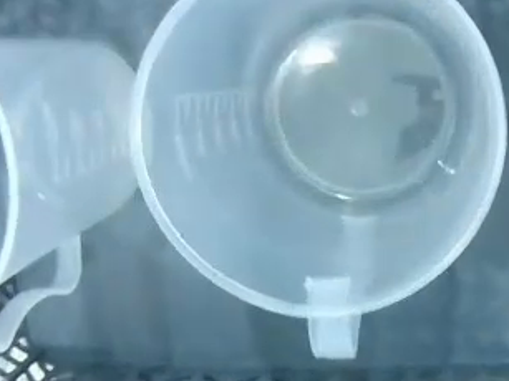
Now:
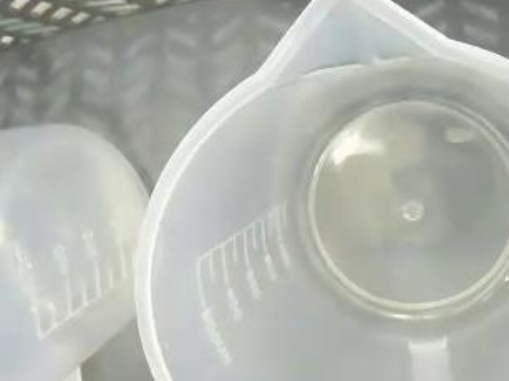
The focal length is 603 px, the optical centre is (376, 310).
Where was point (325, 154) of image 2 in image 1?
[292, 57]
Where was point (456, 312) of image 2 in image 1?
[396, 193]
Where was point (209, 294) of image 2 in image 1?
[188, 135]
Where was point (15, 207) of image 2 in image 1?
[44, 84]
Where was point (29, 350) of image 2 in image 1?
[46, 190]
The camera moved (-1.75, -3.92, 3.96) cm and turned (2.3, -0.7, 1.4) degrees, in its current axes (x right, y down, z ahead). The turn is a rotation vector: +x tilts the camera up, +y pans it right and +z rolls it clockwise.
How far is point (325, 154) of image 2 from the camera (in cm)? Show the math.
Match in image 1: (292, 57)
Lens distortion: too large to triangulate
Depth by eye ≈ 19.5 cm
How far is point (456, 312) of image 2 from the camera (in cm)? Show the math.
Match in image 1: (396, 193)
Lens distortion: small
Corrected for the turn = (396, 193) rotated by (-2.3, 0.7, -1.4) degrees = (401, 217)
Disparity in y = 217 - 312 = -95 px
Pixels from centre = 217 - 310 = -93 px
Depth = (focal length × move down - pixels from centre × move ahead) / disparity = (603 × (-3.92) - (-93) × 3.96) / (-95) = (-2363.76 - (-368.28)) / (-95) = -1995.48 / (-95) = 21.0 cm
